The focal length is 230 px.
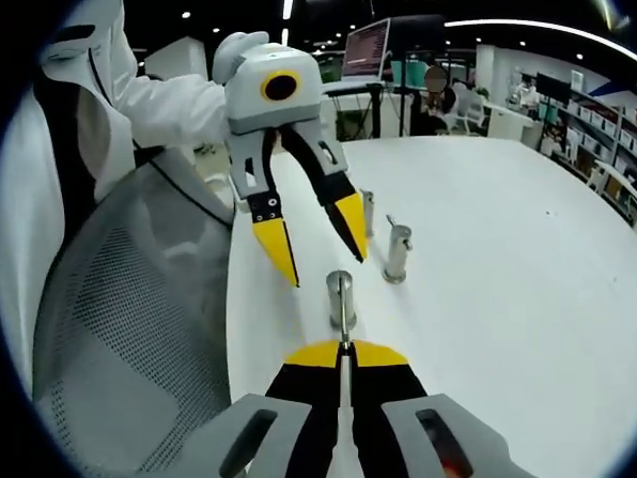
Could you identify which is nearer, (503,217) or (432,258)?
(432,258)

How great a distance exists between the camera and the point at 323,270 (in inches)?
10.23

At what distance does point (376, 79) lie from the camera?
578 mm

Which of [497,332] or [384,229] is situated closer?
[497,332]

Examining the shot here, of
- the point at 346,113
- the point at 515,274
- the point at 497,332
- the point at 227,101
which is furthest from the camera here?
the point at 346,113

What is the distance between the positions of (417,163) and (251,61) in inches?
17.97

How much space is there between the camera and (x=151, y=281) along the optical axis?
19.7 cm

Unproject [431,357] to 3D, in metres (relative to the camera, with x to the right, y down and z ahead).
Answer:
(0.097, 0.105, 0.162)

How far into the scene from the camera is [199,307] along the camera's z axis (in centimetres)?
23.6

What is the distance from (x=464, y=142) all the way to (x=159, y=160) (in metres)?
0.833

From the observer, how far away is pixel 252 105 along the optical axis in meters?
0.137

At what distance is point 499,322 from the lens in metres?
0.167

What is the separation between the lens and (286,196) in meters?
0.405

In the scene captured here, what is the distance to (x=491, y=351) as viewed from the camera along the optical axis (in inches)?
5.84

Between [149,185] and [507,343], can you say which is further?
[149,185]

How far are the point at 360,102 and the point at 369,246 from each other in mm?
1922

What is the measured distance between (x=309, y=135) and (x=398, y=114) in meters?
2.114

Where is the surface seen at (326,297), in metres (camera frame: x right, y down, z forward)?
(0.008, 0.061, 0.230)

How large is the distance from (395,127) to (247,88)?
2173mm

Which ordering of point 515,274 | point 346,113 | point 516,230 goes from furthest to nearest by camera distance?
point 346,113 → point 516,230 → point 515,274

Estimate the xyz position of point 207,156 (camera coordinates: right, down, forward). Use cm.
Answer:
(-197.9, -145.0, 350.5)

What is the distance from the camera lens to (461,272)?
228 mm

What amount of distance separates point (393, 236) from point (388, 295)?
2.50 inches
